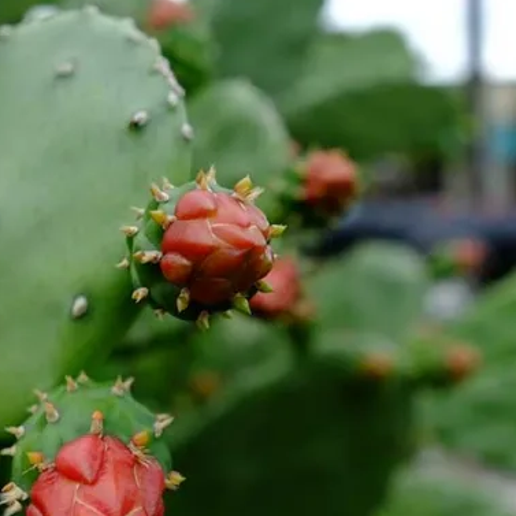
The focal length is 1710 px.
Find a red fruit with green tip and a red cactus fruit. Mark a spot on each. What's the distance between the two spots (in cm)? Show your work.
Red fruit with green tip: pixel (201, 249), depth ≈ 34.6 cm
Red cactus fruit: pixel (99, 505), depth ≈ 33.4 cm
Difference across the image ≈ 5.4 cm
Depth difference = 34.6 - 33.4 = 1.2 cm
Total distance = √(difference across the image² + depth difference²) = √(5.4² + 1.2²) = 5.5 cm
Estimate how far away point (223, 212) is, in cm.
34.8
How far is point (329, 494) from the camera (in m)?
0.592
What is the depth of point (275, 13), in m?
0.601
